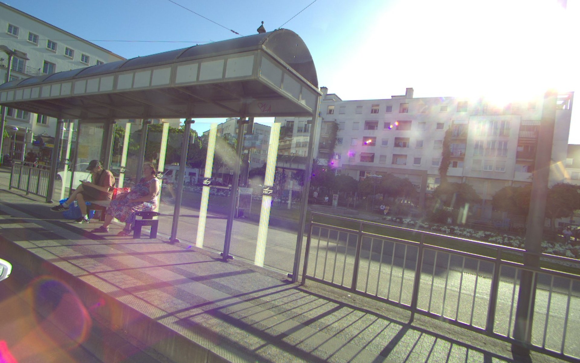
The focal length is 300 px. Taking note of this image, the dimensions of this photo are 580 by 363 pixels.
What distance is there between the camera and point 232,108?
195 inches

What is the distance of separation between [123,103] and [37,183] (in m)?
4.45

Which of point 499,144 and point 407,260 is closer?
point 407,260

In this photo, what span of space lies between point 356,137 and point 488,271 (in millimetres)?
48076

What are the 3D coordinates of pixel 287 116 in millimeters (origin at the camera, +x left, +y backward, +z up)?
(58, -4318, 1015)

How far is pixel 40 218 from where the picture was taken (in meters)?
5.81

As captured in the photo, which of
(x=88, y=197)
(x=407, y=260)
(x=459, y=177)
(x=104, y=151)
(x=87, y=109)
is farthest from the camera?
(x=459, y=177)

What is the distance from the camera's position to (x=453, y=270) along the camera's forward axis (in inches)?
311

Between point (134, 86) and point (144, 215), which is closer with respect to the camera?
point (134, 86)

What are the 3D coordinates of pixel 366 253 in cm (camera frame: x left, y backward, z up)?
(-216, -852, -174)

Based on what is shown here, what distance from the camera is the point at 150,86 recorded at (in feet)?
12.5

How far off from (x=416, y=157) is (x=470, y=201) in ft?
55.1

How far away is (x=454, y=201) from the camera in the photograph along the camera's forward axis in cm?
2827

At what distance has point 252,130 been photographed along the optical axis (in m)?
12.7

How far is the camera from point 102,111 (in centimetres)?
708

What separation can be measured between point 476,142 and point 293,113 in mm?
48834

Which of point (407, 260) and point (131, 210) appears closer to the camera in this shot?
point (131, 210)

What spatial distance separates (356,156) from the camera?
54.3m

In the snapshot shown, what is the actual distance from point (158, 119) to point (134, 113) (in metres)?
0.91

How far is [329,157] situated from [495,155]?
2597 centimetres

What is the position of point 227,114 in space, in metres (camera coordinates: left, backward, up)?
(1.06, -4.98, 1.21)

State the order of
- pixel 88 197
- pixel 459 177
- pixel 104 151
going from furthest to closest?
pixel 459 177 > pixel 104 151 > pixel 88 197

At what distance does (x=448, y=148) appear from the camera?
4639cm
